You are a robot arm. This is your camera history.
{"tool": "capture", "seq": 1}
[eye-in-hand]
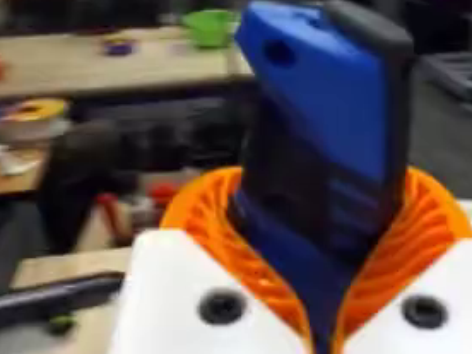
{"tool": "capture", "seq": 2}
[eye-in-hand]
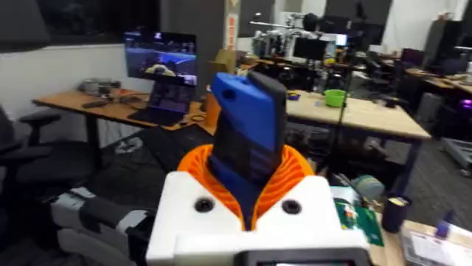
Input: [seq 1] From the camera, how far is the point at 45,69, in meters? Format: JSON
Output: {"result_m": 2.50}
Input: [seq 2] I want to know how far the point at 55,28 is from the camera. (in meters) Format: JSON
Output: {"result_m": 2.11}
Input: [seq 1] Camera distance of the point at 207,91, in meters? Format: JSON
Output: {"result_m": 2.31}
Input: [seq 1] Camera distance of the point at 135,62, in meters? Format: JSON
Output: {"result_m": 2.52}
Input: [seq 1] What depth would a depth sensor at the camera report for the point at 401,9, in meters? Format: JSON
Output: {"result_m": 4.80}
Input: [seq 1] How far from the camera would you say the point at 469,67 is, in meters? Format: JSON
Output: {"result_m": 4.05}
